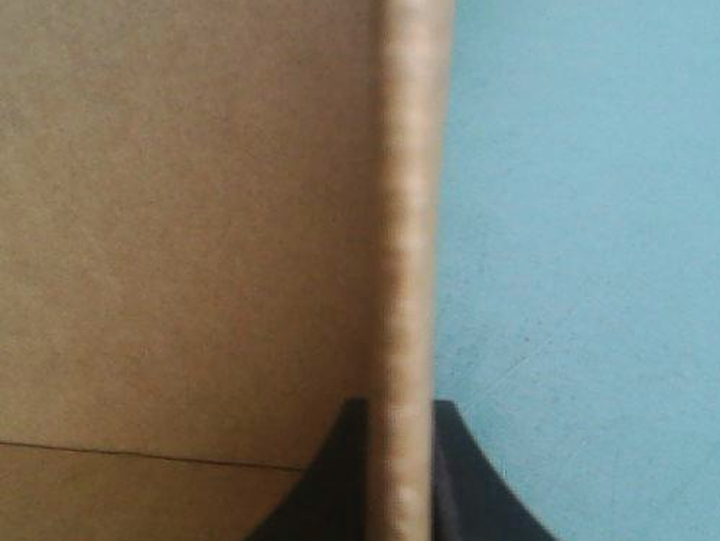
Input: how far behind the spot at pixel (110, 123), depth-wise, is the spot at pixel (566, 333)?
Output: 5.8 inches
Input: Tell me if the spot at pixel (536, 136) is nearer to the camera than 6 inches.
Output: no
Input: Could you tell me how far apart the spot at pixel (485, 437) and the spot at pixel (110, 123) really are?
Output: 8.2 inches
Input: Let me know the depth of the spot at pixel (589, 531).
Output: 11.8 inches
